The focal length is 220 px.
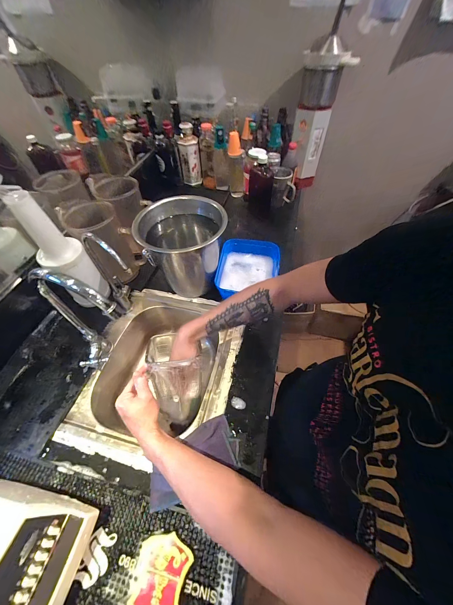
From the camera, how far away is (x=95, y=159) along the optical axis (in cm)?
110.5

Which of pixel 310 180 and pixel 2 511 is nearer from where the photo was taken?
pixel 2 511

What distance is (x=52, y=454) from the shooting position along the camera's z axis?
1.427 ft

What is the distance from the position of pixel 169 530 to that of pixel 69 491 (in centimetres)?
19.3

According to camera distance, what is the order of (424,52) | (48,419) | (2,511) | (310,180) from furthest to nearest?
(310,180)
(424,52)
(48,419)
(2,511)

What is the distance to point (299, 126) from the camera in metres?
0.89

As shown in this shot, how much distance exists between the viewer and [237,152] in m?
0.87

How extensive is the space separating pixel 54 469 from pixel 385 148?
5.163 ft

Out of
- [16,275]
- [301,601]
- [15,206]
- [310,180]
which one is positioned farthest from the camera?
[310,180]

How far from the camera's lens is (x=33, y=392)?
1.635ft

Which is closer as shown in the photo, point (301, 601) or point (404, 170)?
point (301, 601)

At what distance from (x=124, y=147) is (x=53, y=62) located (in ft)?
1.69

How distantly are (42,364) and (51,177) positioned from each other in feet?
1.68

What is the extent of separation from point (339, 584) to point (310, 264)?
0.39m

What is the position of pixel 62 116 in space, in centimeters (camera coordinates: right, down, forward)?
(-82.5, -93.4, 112.7)

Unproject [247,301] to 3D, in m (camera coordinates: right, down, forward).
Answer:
(0.042, -0.002, 0.448)

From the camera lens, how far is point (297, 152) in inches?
35.26

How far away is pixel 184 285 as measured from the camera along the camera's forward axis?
0.62 metres

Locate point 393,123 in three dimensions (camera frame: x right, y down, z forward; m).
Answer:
(0.688, -0.735, 0.922)

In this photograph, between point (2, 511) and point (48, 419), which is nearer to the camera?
point (2, 511)

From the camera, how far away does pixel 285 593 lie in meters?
0.21

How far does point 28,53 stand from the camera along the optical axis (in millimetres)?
1008

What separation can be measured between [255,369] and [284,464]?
7.56 inches
